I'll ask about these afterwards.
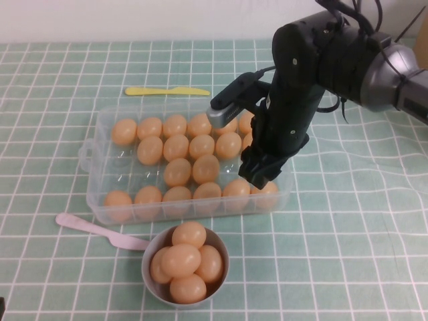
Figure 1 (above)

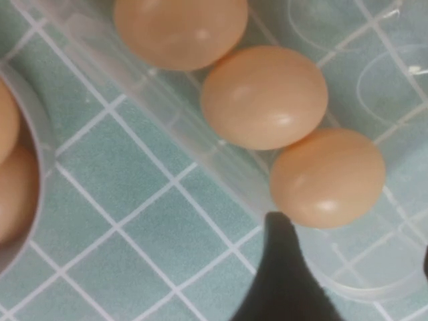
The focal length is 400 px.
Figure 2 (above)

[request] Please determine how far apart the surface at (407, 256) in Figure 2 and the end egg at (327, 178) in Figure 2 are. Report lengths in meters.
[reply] 0.091
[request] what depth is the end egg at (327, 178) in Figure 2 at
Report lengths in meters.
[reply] 0.164
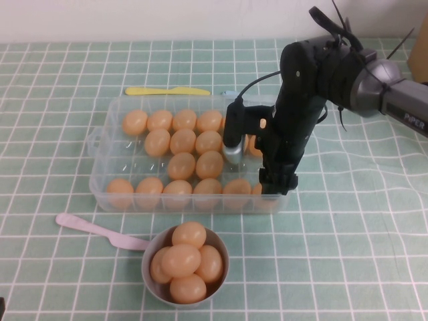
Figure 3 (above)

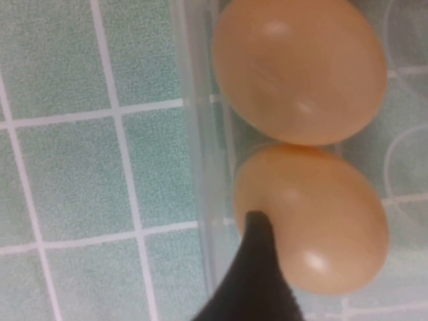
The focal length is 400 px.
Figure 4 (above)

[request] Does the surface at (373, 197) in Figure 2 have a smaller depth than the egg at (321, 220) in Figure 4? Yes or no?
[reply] No.
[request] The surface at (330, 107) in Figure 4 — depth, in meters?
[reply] 0.111
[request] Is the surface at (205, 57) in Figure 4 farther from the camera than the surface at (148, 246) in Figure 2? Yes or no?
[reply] No.
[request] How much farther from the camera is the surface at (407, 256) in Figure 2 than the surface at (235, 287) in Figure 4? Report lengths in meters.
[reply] 0.144
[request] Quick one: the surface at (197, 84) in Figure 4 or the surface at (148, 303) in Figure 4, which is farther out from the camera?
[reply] surface at (148, 303) in Figure 4
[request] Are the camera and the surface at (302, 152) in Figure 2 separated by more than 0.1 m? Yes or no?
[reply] Yes.
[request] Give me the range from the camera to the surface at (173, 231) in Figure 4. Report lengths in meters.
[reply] 0.160
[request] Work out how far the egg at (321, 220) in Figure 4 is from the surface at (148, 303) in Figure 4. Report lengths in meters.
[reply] 0.087
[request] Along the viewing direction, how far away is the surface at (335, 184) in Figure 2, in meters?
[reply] 0.164
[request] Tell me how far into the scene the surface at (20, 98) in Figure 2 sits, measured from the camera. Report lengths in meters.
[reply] 0.157
